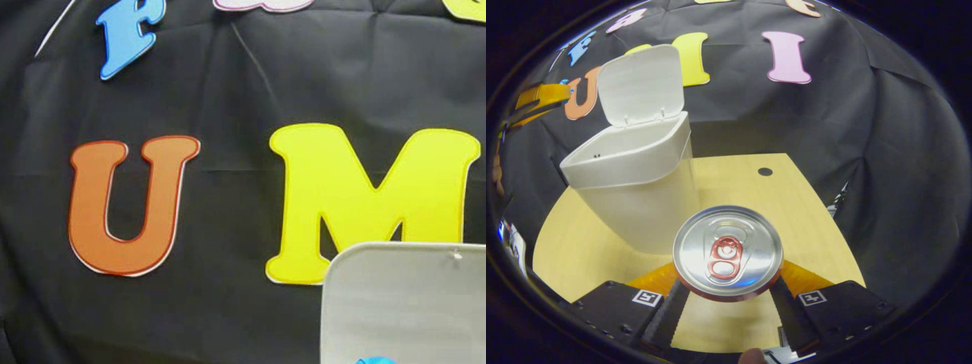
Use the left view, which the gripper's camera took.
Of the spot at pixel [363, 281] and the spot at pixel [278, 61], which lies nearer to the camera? The spot at pixel [363, 281]
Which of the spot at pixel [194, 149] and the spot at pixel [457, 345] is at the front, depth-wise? The spot at pixel [457, 345]
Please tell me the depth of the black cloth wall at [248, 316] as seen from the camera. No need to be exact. ~22 inches
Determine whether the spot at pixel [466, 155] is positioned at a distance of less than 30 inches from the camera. Yes
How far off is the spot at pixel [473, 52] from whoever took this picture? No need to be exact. ~21 inches
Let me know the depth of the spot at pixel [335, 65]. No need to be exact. ~23 inches
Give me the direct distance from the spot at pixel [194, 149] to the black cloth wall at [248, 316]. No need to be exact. ~13 inches
